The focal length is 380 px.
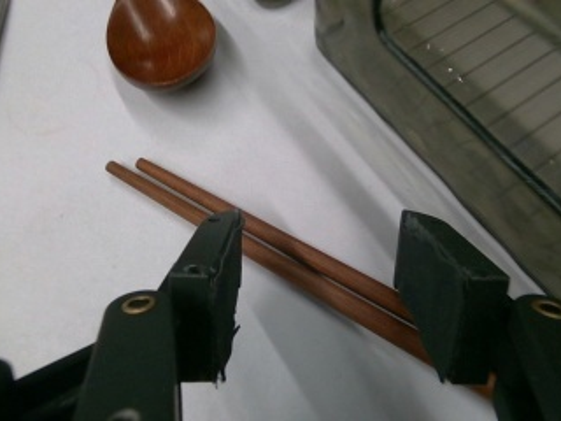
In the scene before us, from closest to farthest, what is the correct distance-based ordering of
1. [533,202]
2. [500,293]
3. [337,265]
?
[500,293], [533,202], [337,265]

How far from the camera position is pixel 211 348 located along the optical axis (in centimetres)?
6.5

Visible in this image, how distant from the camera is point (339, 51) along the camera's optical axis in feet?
0.438

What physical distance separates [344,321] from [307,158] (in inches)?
2.19

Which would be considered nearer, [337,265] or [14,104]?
[337,265]

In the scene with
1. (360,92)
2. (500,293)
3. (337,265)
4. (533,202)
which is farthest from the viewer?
(360,92)

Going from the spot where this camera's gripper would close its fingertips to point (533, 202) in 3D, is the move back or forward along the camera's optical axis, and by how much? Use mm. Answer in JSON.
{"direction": "back", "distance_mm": 19}

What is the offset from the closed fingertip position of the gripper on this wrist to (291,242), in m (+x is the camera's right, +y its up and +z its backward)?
(-0.006, -0.004, -0.008)

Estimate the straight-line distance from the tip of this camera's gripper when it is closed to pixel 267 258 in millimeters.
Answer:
17

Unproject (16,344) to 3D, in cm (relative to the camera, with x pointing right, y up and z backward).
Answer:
(-8.1, -4.1, -11.6)

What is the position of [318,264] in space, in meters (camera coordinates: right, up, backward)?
(0.012, -0.016, -0.117)

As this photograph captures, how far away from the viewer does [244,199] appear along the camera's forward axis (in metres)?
0.128

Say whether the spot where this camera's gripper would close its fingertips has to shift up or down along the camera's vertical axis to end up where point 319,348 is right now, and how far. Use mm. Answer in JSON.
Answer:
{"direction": "down", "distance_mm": 33}

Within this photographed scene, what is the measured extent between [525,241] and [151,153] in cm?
12.3

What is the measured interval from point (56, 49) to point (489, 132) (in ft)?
0.565

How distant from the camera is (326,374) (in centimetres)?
10.6

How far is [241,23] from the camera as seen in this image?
160 mm

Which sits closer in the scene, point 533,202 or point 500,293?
point 500,293

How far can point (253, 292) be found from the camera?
0.380 feet

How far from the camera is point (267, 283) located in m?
0.116

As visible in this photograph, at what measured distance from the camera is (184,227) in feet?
0.416

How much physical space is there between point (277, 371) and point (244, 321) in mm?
17

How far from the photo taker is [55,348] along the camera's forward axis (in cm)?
11.5

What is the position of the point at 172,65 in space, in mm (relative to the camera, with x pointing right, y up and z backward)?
(-38, 51, -135)

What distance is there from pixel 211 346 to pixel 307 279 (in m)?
0.054

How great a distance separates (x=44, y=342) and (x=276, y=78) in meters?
0.120
